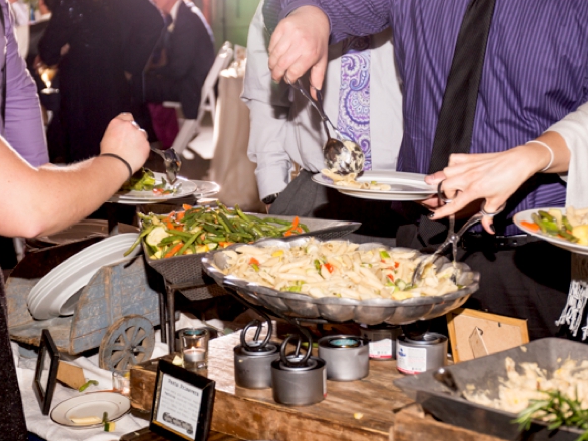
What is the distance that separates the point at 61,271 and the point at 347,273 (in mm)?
917

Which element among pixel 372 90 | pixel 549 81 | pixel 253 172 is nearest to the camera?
pixel 549 81

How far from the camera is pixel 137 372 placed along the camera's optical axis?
1877 mm

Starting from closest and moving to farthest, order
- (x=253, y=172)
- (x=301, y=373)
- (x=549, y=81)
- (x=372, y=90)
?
(x=301, y=373)
(x=549, y=81)
(x=372, y=90)
(x=253, y=172)

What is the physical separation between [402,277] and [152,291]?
0.86 metres

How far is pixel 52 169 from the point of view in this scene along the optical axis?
1.64 metres

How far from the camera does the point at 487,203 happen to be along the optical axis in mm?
1722

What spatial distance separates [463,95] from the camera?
2212 mm

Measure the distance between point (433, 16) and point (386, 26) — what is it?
0.88 ft

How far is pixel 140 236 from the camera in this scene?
2259 mm

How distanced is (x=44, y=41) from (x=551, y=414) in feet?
13.9

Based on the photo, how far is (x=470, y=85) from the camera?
2.20m

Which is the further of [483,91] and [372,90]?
[372,90]

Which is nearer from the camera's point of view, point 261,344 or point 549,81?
point 261,344

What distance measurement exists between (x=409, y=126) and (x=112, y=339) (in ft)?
3.26

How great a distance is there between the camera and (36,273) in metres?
2.59

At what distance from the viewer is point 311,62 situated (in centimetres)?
216

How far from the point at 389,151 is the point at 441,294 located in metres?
1.49

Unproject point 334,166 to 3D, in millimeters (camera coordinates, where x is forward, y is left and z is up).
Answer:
(2416, -113, 151)

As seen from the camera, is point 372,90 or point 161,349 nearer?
point 161,349

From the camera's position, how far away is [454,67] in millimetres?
2219

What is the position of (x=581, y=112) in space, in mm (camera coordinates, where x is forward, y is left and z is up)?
(1943, -656, 246)

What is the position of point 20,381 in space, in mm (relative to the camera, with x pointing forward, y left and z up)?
(2282, 722, -425)
